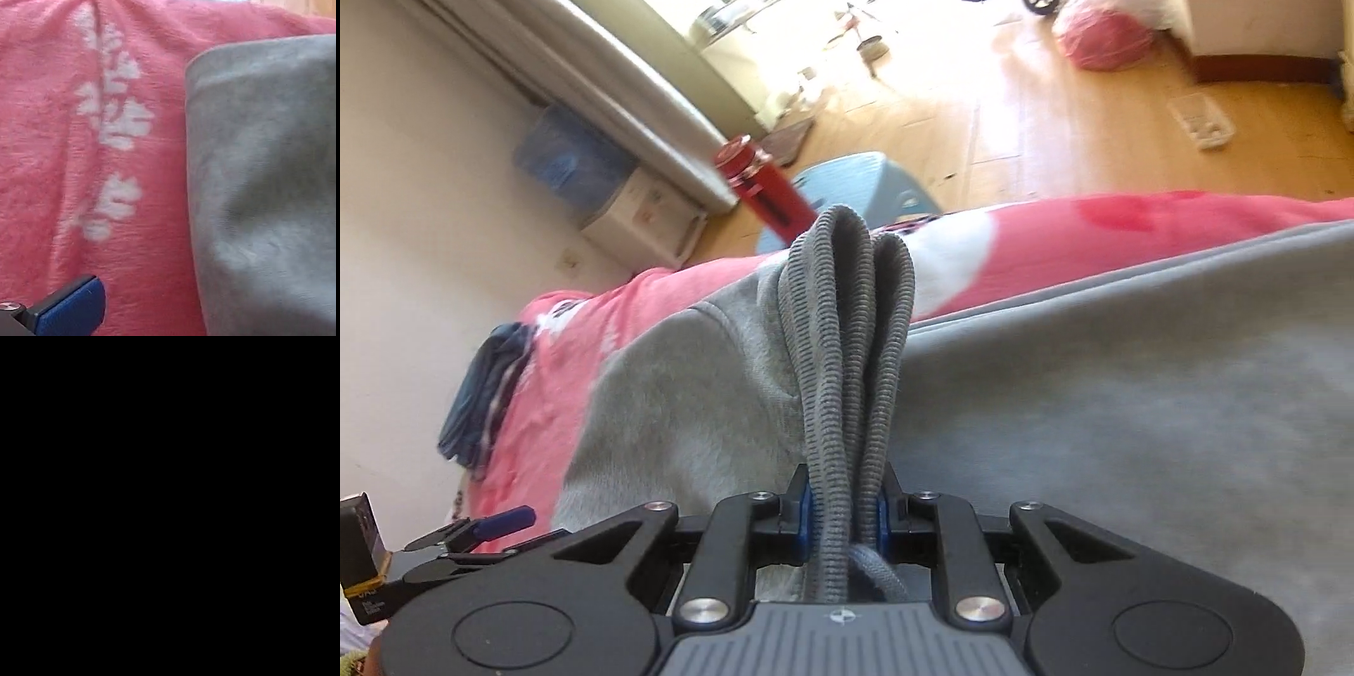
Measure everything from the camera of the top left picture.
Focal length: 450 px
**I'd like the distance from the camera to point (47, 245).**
21.8 cm

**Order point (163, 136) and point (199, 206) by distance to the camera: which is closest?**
point (199, 206)

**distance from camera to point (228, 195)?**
18.2 cm

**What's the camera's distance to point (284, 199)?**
17.3 cm

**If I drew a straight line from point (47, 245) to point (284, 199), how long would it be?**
11.9 cm

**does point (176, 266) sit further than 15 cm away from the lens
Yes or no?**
yes

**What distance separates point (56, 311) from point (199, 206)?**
9.4 cm

